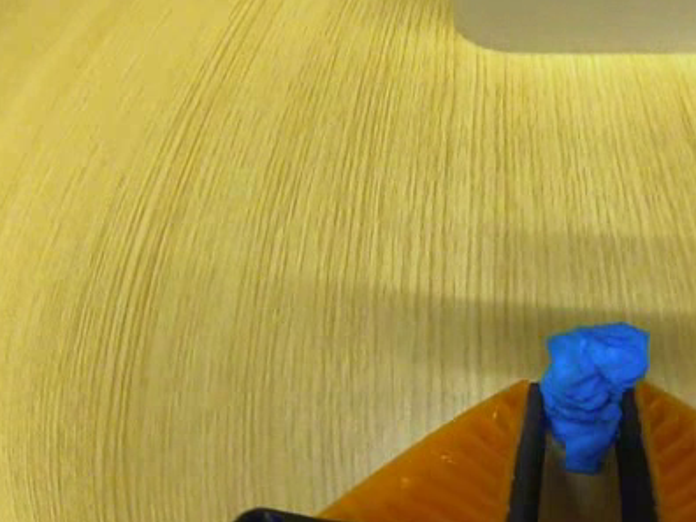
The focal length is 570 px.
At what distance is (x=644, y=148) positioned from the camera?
21.6 centimetres

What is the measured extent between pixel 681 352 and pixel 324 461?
0.444 ft

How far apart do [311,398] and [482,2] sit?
0.689ft

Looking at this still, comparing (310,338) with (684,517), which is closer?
(684,517)

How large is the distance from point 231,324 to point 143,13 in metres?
0.298

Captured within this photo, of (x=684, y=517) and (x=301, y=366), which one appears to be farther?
(x=301, y=366)

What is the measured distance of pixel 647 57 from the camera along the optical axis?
0.240 m

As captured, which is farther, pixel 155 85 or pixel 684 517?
pixel 155 85

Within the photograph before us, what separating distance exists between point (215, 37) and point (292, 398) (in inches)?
10.07

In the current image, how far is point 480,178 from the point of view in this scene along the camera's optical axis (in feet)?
0.762

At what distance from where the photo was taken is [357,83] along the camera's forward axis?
0.281m

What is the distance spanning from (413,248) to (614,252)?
79 millimetres

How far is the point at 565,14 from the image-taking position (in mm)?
227

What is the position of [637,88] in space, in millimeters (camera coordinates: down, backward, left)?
(-95, -233, -137)

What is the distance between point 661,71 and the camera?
23.4 centimetres

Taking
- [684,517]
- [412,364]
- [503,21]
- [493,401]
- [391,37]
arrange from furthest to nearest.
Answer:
1. [391,37]
2. [503,21]
3. [412,364]
4. [493,401]
5. [684,517]

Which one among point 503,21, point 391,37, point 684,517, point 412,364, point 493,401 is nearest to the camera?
point 684,517

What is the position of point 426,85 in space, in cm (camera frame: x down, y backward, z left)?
(-9.8, -26.7, -3.6)

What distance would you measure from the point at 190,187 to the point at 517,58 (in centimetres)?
18.3

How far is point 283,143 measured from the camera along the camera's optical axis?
0.272 metres

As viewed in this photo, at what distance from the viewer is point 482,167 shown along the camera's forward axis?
234 mm

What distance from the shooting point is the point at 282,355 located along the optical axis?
0.219 meters

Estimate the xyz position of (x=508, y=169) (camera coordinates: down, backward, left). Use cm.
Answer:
(-4.4, -23.0, -6.8)
